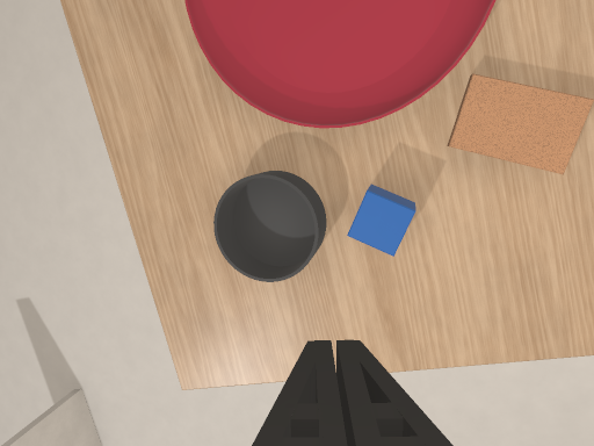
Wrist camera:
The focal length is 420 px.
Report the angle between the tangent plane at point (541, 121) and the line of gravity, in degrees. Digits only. 90
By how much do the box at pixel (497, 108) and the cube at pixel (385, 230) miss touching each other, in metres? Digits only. 0.06
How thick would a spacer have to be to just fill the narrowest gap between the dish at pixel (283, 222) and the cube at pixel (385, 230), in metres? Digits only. 0.03
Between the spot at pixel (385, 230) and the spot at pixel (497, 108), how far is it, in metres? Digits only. 0.13
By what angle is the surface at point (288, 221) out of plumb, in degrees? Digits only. 90
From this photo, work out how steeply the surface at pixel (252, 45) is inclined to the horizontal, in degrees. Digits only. 1
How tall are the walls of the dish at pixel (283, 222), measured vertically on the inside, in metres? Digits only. 0.04
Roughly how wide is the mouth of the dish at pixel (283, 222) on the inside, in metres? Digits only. 0.10
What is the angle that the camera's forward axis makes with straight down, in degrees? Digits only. 19
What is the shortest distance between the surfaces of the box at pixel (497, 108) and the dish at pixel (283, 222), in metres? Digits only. 0.13
